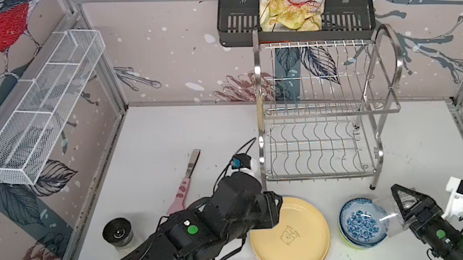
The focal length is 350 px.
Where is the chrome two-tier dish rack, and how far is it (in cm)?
(324, 119), 111.9 cm
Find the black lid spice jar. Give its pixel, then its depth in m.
(118, 232), 0.812 m
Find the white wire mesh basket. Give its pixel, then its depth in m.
(40, 105), 0.803 m
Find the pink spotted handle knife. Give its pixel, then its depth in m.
(195, 153), 1.079 m
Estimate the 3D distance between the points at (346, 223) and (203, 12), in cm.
70.3
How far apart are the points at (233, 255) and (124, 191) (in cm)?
53.3
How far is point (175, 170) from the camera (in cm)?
105.8
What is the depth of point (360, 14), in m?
0.965
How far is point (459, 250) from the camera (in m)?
0.608
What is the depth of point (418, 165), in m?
1.071
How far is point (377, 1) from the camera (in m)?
1.005
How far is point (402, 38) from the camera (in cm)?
109.3
